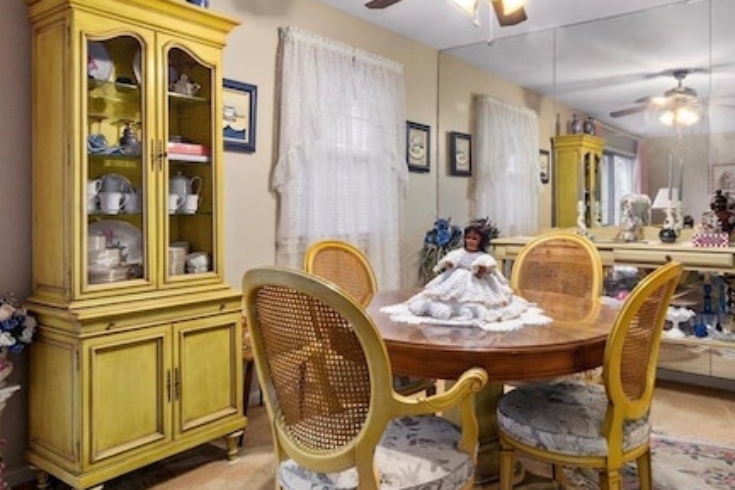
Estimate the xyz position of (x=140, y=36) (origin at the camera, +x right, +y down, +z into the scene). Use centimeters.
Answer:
(-92, -86, 242)

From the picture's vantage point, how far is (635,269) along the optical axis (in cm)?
365

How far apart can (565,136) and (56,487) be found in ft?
11.9

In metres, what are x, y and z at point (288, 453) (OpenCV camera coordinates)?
(-0.20, 0.54, 1.53)

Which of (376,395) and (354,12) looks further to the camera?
(354,12)

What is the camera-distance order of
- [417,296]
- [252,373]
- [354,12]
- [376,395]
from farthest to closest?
1. [354,12]
2. [252,373]
3. [417,296]
4. [376,395]

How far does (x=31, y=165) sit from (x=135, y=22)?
0.73 meters

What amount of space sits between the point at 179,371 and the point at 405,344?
1.24 m

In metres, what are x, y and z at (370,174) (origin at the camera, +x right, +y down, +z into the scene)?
(0.03, -0.49, 3.92)

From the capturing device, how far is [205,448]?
2.82 metres

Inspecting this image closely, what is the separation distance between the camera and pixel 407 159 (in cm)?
432

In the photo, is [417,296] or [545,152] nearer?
[417,296]

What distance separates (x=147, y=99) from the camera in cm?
249

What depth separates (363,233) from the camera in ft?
12.7

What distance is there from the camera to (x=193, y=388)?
2.54 m

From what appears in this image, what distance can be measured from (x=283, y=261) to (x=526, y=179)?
205 centimetres

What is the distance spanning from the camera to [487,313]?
1894 millimetres

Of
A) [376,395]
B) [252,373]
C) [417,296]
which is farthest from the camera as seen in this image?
[252,373]

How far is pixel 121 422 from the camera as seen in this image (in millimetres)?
2321

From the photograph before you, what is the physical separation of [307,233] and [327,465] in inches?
87.3

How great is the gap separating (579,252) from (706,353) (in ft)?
4.60

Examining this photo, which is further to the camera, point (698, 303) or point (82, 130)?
point (698, 303)

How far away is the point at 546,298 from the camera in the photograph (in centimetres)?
243
